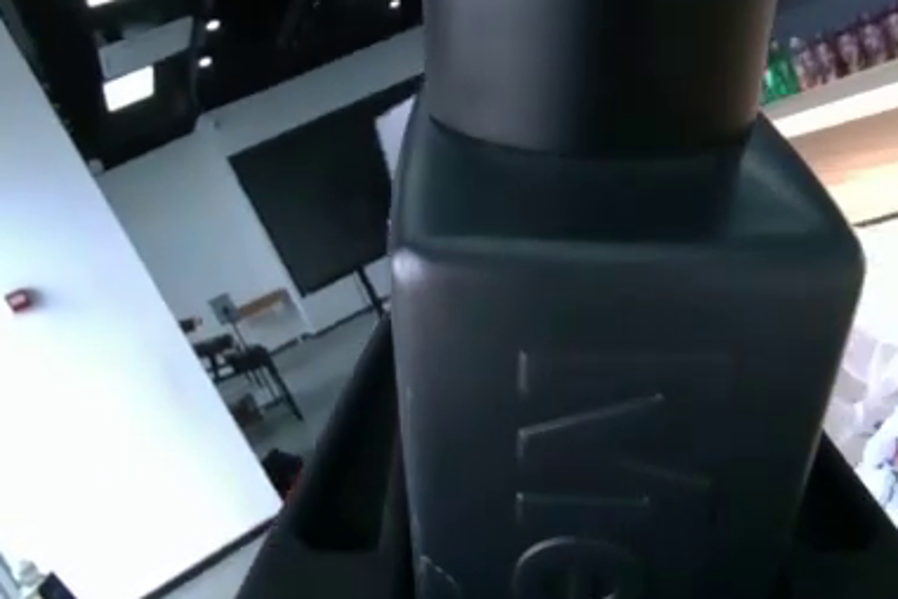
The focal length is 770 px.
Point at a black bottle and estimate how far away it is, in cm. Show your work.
Location: (628, 253)
Opposite edges: (394, 303), (854, 303)
Apparent size = 854 - 394 = 460 px
True size: about 3.5 cm
Depth = focal length * true size / apparent size = 770 * 3.5 / 460 = 5.9 cm
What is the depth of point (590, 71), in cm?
6.2
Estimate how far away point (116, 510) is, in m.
3.471
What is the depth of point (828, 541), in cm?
8.4
